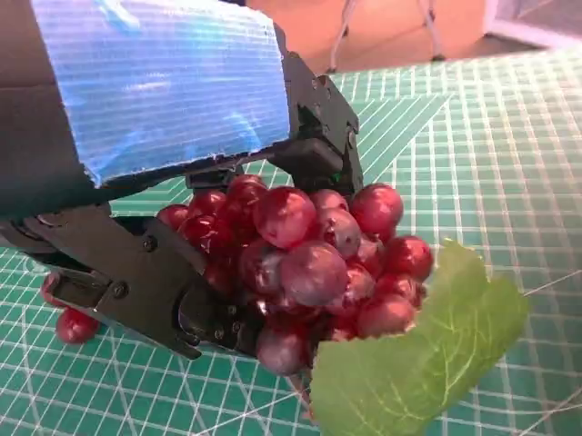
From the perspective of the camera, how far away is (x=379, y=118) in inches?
8.94

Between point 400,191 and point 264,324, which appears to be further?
point 400,191

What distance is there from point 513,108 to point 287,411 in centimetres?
20.2

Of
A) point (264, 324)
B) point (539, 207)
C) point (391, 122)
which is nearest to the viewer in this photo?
point (264, 324)

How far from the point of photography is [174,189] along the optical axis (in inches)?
8.97

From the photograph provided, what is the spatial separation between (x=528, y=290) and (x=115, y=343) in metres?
0.171

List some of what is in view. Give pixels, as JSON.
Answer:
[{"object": "green leaf", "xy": [418, 355]}]

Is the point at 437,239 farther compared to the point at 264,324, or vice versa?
the point at 437,239

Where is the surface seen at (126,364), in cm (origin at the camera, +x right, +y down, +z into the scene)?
(-6.9, 6.1, 14.9)

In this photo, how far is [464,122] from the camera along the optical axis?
0.206 metres

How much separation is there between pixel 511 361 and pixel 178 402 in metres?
0.119

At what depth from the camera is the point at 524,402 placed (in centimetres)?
10.8

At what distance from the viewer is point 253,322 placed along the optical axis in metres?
0.111

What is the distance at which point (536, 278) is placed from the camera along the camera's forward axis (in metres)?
0.134

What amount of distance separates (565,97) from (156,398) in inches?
10.13

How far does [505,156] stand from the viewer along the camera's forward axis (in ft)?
0.591

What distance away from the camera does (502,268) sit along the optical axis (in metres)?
0.140

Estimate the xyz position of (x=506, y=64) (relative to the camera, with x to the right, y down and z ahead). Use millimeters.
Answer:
(146, -105, 238)
